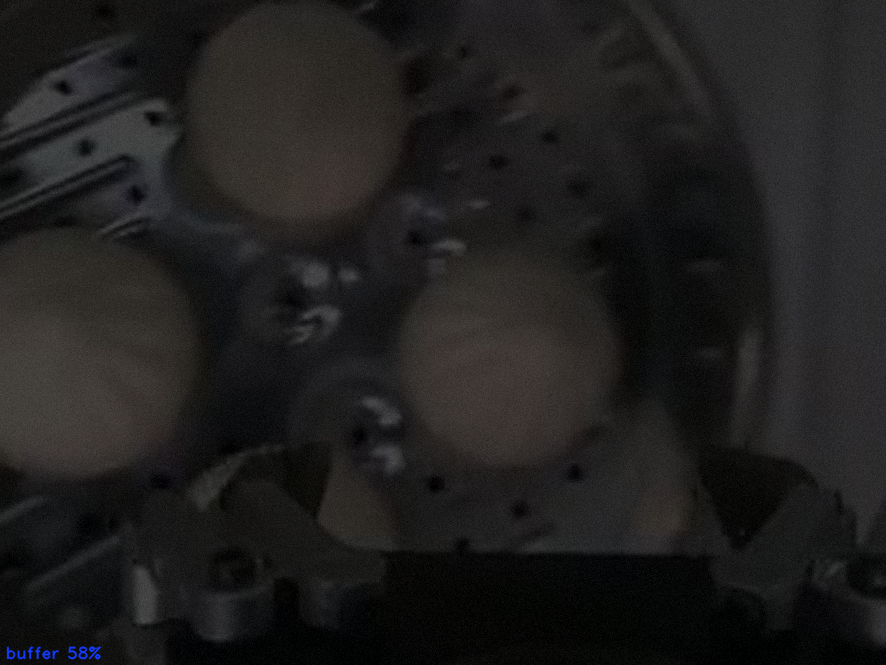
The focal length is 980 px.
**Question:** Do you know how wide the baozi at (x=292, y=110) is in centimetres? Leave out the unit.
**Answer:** 7.6

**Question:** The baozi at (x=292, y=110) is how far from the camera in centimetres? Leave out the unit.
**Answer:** 32.5

